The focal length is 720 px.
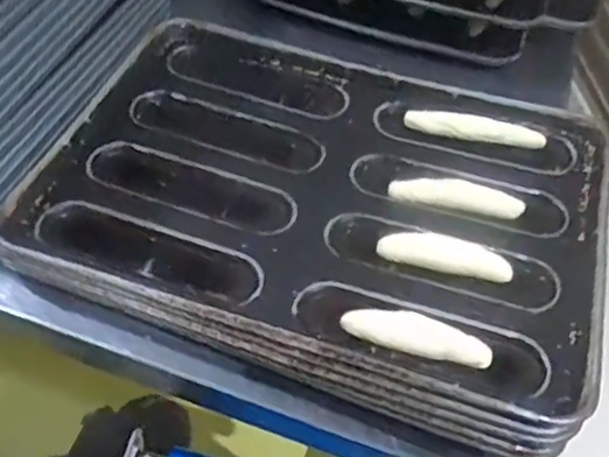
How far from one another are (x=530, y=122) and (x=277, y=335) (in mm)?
405

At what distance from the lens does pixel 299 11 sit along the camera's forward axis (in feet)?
3.260

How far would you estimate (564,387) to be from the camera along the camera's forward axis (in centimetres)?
57.5

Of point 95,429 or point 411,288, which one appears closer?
point 411,288

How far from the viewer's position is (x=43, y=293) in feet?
2.173

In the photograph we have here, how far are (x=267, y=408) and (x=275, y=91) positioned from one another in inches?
15.51

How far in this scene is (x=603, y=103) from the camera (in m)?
2.454

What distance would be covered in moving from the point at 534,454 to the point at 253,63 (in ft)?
1.787

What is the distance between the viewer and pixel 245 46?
87.1 centimetres

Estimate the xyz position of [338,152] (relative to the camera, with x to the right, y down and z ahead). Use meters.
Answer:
(0.037, -0.083, 0.773)

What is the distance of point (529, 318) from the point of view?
2.050 feet

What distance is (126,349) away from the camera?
642 millimetres

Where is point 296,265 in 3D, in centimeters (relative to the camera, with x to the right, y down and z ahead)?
(-0.7, 3.4, 65.6)

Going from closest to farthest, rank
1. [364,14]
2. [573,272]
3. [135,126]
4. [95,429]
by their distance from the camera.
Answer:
[573,272], [135,126], [364,14], [95,429]

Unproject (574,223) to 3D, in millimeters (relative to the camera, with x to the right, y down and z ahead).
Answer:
(265, -5, 706)

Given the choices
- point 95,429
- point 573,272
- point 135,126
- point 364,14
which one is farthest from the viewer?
point 95,429

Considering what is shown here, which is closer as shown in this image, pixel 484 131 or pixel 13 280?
pixel 13 280

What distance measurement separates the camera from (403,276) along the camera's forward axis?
65.3 cm

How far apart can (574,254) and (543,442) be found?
0.205 meters

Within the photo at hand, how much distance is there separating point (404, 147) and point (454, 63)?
9.29 inches

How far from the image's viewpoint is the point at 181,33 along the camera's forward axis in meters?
0.874

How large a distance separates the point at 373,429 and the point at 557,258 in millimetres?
237

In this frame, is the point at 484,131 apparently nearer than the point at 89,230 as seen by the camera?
No
